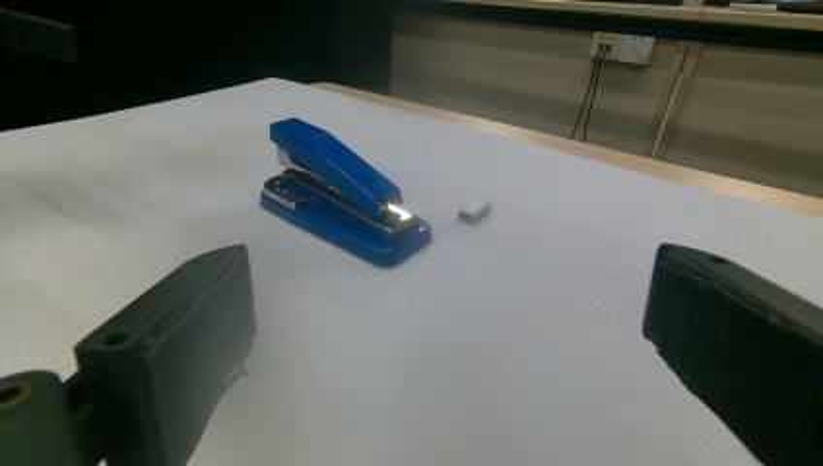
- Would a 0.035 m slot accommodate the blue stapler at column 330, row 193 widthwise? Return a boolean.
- False
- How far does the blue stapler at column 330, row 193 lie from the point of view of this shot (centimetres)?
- Roughly 29 cm
